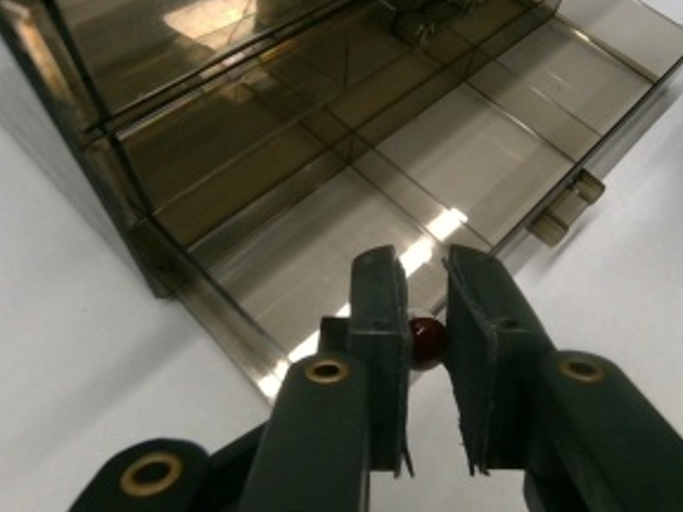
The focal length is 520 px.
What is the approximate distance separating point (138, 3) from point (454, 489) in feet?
0.45

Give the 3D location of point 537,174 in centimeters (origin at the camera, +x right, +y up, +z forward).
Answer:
(7.8, 3.3, 20.1)

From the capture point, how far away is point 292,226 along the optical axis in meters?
0.18

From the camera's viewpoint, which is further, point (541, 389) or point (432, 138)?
point (432, 138)

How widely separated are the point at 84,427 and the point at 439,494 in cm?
10.0

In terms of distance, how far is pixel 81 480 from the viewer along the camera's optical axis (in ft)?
0.46

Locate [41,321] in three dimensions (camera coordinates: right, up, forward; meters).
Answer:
(-0.091, -0.020, 0.161)

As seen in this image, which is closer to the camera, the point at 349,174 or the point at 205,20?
the point at 205,20

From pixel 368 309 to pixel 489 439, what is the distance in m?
0.03

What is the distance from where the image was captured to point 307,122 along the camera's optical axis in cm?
16.0

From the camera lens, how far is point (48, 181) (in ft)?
0.62

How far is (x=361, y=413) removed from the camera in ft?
0.20

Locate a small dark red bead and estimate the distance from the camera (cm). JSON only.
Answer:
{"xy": [428, 340], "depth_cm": 9.1}

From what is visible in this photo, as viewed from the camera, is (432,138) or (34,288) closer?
(34,288)

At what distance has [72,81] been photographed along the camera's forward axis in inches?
3.81

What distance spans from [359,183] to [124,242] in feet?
0.29

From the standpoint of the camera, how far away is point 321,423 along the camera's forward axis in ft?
0.20

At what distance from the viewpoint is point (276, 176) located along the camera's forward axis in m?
0.17
